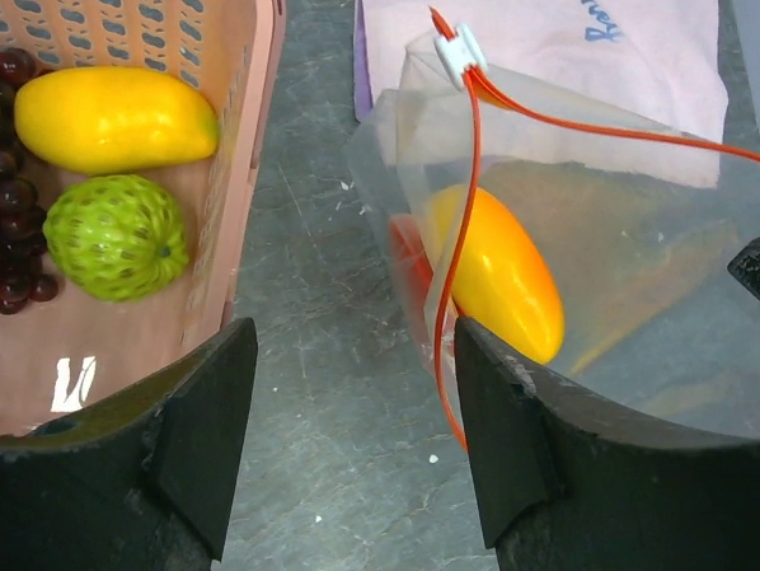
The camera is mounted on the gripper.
the bumpy green fruit left/right from fingers (centimeters): left by 13
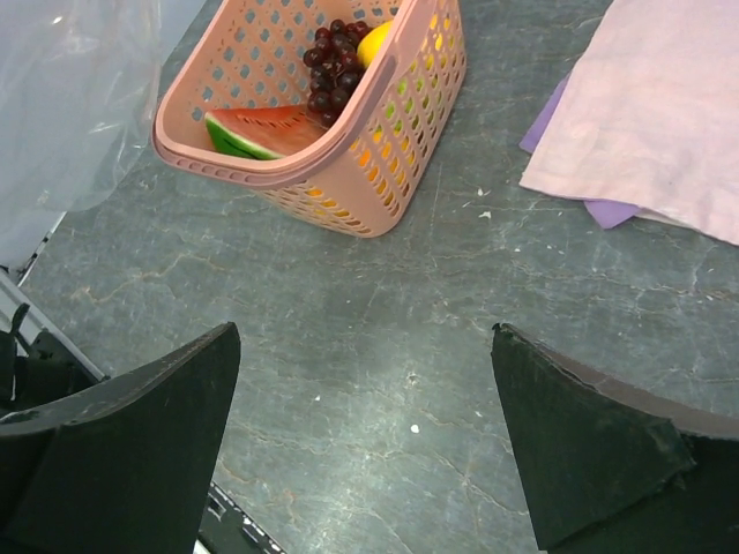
the watermelon slice left/right from fingers (centimeters): left by 10
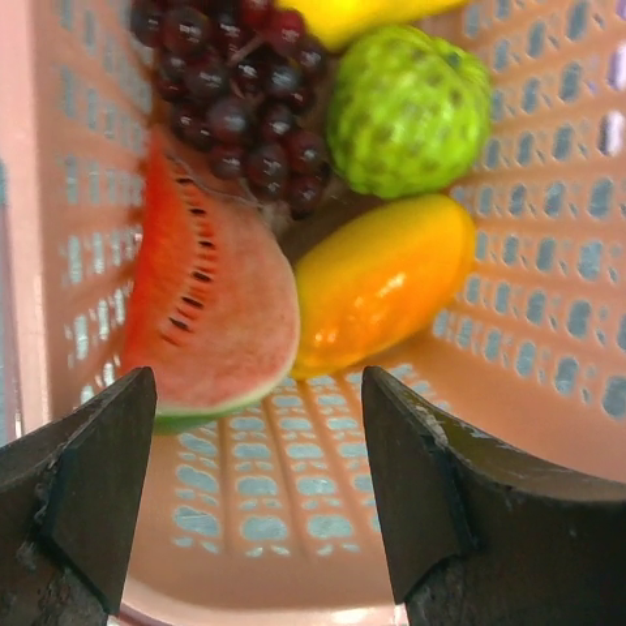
the yellow mango located at x=376, y=281 left/right from fingers (centimeters): right by 5
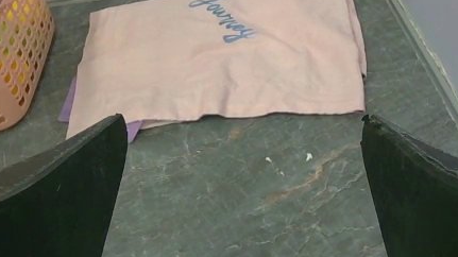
the pink cloth located at x=253, y=48 left/right from fingers (centimeters): right by 1
